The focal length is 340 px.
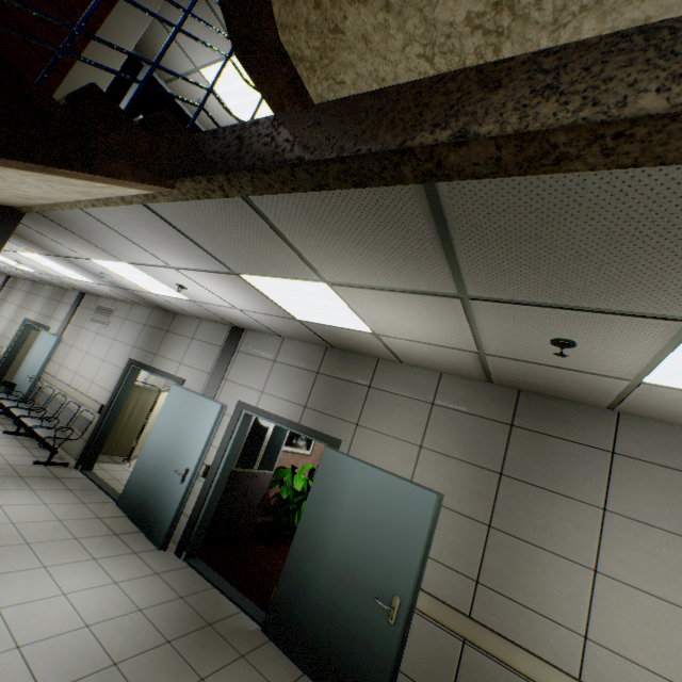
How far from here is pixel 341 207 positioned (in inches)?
62.9

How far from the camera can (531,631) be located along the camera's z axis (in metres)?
2.82

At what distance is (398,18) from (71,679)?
430 cm

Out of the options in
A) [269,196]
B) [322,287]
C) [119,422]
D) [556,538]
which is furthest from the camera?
[119,422]

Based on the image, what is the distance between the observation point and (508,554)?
3.07 m

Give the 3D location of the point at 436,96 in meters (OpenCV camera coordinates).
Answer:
(0.30, -0.77, 1.08)

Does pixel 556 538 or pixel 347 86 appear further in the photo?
pixel 556 538

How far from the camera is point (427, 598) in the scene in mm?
3182

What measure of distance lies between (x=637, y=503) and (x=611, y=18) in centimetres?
341

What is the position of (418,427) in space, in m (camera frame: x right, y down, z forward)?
(0.87, 0.98, 3.83)

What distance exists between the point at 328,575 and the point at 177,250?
3.54 metres

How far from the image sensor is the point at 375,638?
3113mm

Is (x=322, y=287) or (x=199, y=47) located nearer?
(x=322, y=287)

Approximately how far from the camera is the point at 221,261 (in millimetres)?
2939

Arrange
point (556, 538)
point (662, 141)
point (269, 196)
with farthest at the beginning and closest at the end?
point (556, 538), point (269, 196), point (662, 141)

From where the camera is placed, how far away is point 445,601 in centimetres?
315

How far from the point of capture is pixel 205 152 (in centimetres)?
166

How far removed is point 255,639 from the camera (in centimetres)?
357

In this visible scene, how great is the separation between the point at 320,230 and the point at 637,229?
1343mm

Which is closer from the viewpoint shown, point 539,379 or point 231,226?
point 231,226

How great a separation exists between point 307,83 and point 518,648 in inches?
162

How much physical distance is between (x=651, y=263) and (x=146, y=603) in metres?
4.91

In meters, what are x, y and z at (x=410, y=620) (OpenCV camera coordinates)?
(0.63, 2.53, 3.08)
